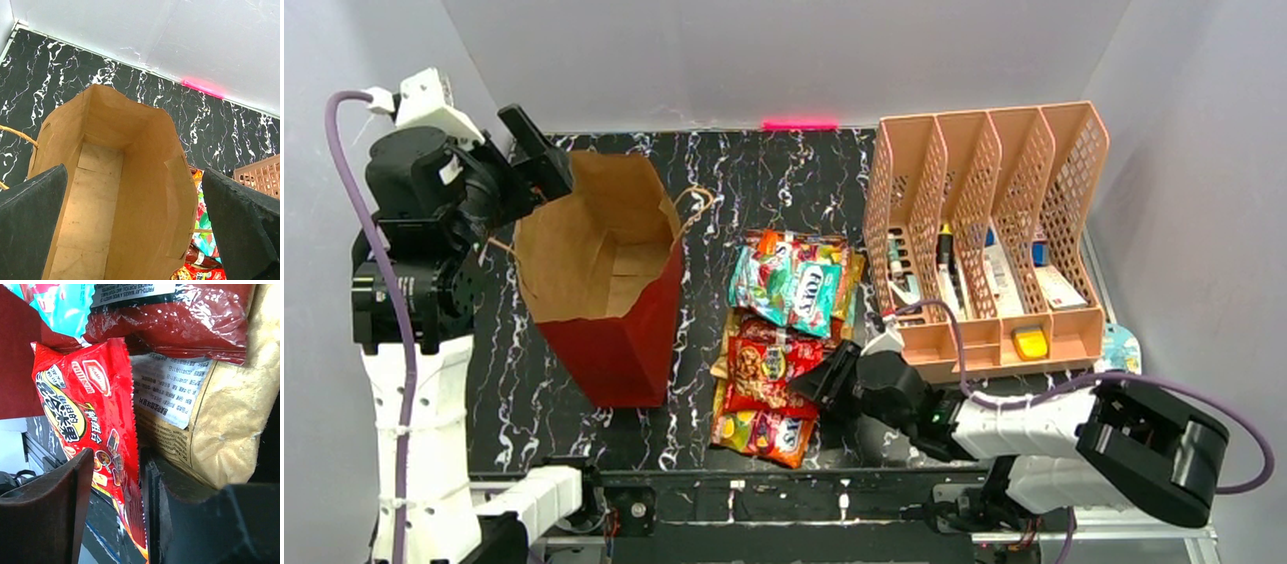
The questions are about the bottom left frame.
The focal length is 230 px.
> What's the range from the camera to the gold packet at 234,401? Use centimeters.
About 8.5 cm.
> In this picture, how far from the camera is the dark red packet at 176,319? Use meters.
About 0.083 m.
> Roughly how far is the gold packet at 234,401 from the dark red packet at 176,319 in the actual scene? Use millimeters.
About 36 mm.
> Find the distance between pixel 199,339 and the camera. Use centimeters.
About 8.1 cm.
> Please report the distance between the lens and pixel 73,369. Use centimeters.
About 11.6 cm.
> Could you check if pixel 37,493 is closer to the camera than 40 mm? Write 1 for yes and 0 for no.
0
